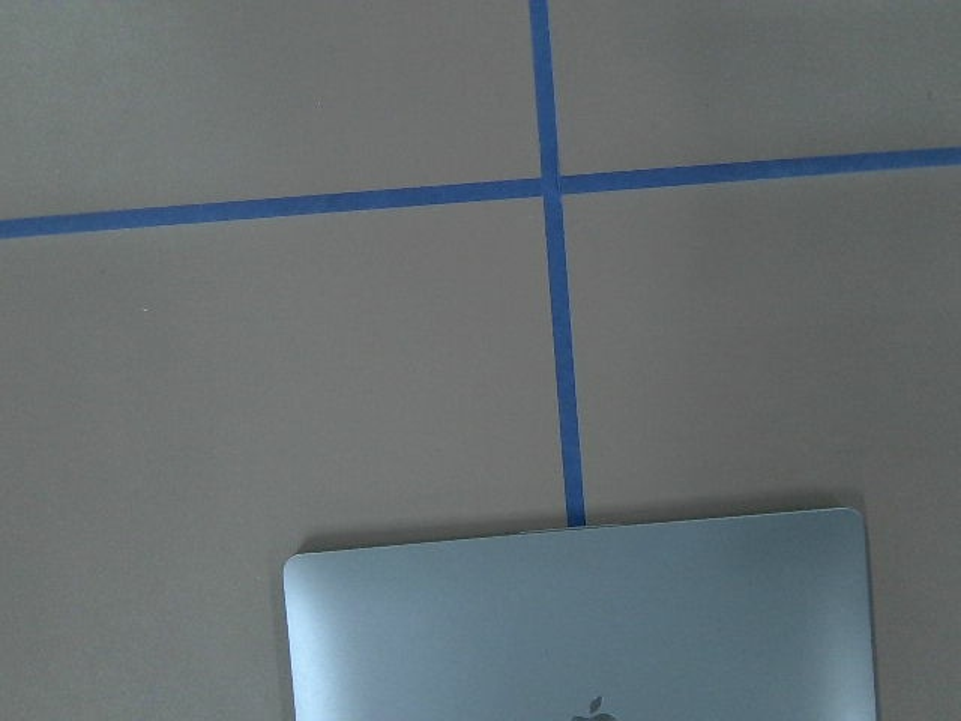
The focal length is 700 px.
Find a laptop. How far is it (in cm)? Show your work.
Location: (715, 619)
Opposite edges: (287, 615), (870, 615)
Size in the image = 870 − 287 = 583 px
Actual size ≈ 30.3 cm
Depth = focal length × actual size ÷ size in the image = 700 × 30.3 ÷ 583 = 36.4 cm
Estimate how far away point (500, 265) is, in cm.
37.2
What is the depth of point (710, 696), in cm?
36.1
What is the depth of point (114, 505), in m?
0.375
